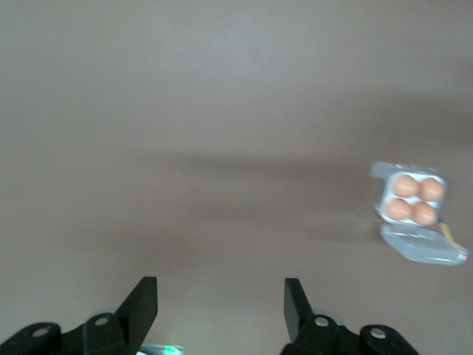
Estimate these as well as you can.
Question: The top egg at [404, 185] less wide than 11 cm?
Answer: yes

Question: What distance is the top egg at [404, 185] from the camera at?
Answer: roughly 50.4 cm

